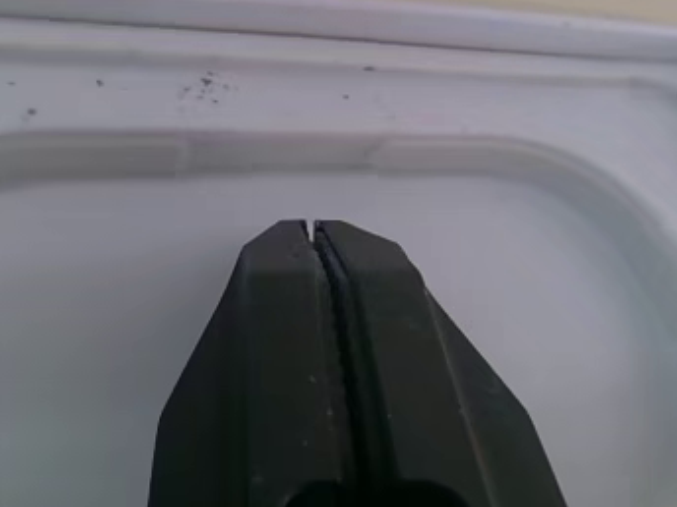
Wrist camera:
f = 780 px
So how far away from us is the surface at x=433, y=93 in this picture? 12 cm
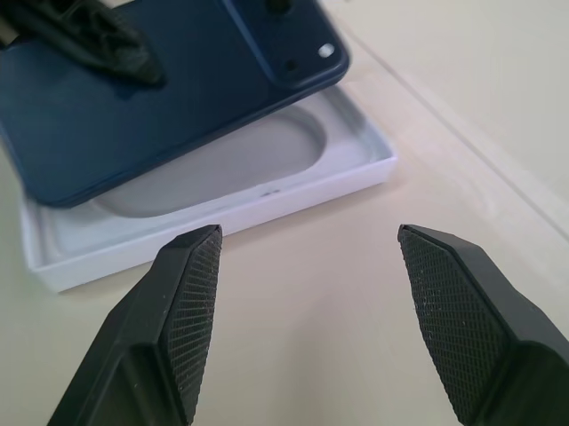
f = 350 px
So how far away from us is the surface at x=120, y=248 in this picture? 16 cm
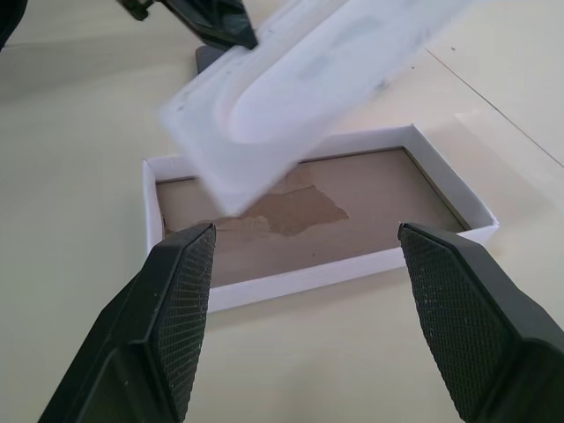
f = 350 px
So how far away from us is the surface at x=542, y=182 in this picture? 24 cm
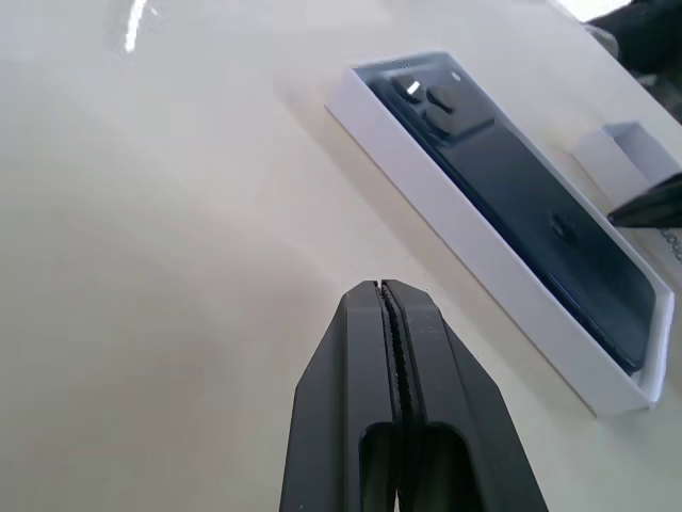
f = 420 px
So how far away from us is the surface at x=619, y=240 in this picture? 20 cm
